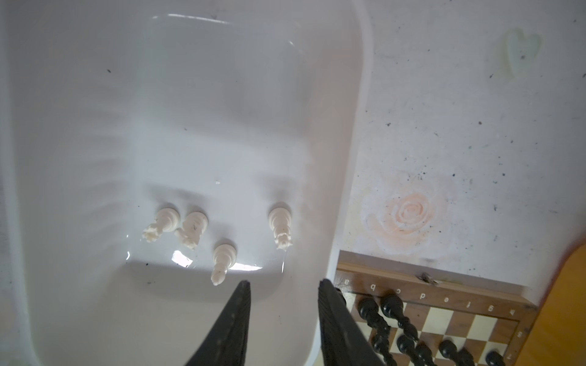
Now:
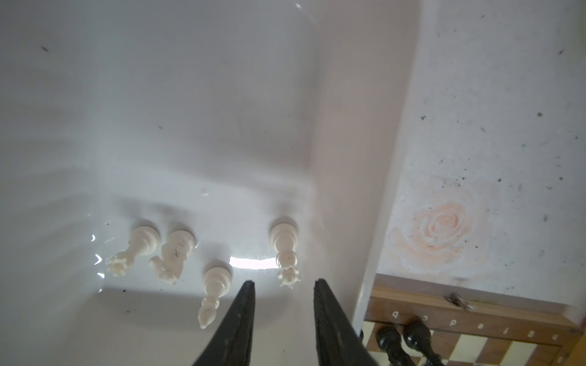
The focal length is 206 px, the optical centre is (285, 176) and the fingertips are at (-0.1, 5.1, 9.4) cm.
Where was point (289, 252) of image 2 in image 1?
[284, 225]
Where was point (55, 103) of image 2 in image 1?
[108, 109]
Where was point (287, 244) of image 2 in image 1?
[283, 220]
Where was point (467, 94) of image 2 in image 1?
[421, 107]
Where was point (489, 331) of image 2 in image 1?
[454, 304]
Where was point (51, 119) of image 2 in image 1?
[104, 121]
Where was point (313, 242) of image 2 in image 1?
[303, 222]
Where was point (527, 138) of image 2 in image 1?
[472, 141]
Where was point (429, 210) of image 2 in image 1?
[398, 199]
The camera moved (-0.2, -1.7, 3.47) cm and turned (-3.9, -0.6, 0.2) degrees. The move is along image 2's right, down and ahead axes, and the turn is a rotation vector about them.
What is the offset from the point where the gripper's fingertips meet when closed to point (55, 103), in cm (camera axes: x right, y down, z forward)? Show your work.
In image 1: (108, 109)
Lens distortion: small
Without the rotation = (108, 109) rotated by (3.9, 0.6, -0.2) degrees = (107, 94)
Disparity in x = 107 - 55 = 52 px
Pixels from centre = 107 - 285 = -178 px
Depth = (focal length · move right - pixels from centre · move ahead) / disparity = (206 · (-0.2) - (-178) · 3.47) / 52 = (-41.2 - (-617.66)) / 52 = 576.46 / 52 = 11.1 cm
Right of the camera ≈ -12.4 cm
Down from the camera ≈ -3.7 cm
Offset = (right, down, depth) - fingertips = (-12.4, -3.7, 11.1) - (-0.1, 5.1, 9.4) = (-12.3, -8.8, 1.7) cm
Is that point where the fingertips would close? no
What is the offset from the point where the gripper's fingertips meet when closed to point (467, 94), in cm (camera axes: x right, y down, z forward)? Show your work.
In image 1: (421, 107)
Lens distortion: small
Without the rotation = (421, 107) rotated by (3.9, 0.6, -0.2) degrees = (427, 90)
Disparity in x = 427 - 467 = -40 px
Pixels from centre = 427 - 285 = 142 px
Depth = (focal length · move right - pixels from centre · move ahead) / disparity = (206 · (-0.2) - 142 · 3.47) / (-40) = (-41.2 - 492.74) / (-40) = -533.94 / (-40) = 13.3 cm
Right of the camera ≈ 11.7 cm
Down from the camera ≈ -4.9 cm
Offset = (right, down, depth) - fingertips = (11.7, -4.9, 13.3) - (-0.1, 5.1, 9.4) = (11.8, -10.0, 3.9) cm
Is that point where the fingertips would close? no
